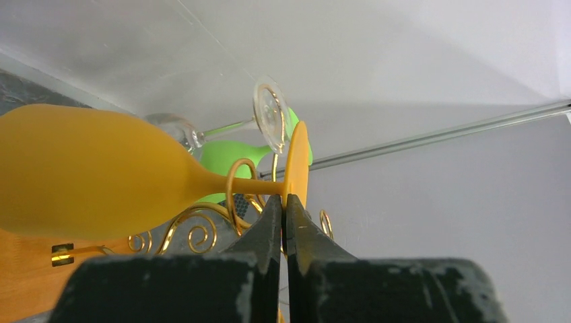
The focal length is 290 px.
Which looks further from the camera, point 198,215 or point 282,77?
point 282,77

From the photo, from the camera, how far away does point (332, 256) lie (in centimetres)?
7.4

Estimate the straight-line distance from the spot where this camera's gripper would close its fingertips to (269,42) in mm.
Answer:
351

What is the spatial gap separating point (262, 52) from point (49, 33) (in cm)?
27.8

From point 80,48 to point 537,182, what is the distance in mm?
1065

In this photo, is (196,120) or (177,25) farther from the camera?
(196,120)

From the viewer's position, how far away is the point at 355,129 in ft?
2.632

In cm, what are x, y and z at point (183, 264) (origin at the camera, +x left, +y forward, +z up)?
(1.2, 3.3, -1.2)

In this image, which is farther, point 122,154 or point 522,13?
point 522,13

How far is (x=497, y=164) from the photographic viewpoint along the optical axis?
0.833 metres

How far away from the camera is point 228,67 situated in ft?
1.571

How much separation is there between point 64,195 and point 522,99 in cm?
95.9

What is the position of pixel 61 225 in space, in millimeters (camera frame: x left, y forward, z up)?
(97, 122, -27)

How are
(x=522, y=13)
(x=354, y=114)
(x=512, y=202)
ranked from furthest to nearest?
1. (x=512, y=202)
2. (x=354, y=114)
3. (x=522, y=13)

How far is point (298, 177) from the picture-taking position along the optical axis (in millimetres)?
157

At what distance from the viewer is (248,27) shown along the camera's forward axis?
403mm

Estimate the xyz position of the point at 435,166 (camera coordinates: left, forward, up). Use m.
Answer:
(-0.449, 0.891, -0.013)

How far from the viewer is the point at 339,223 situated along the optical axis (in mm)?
958

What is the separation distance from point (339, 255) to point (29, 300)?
0.412m

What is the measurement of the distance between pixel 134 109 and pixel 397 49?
490mm

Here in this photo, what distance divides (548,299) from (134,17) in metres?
1.061

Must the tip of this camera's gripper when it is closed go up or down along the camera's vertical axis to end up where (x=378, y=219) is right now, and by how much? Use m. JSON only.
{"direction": "down", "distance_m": 0.160}

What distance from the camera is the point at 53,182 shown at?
4.58 inches

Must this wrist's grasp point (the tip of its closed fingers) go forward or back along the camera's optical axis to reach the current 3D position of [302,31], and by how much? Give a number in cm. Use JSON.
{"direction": "forward", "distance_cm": 27.6}

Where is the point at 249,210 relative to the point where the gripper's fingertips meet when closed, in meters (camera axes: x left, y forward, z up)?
(0.118, 0.708, -0.125)

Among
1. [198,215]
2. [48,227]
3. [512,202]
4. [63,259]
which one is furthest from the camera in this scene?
[512,202]

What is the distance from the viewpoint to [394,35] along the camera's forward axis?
1.518 feet
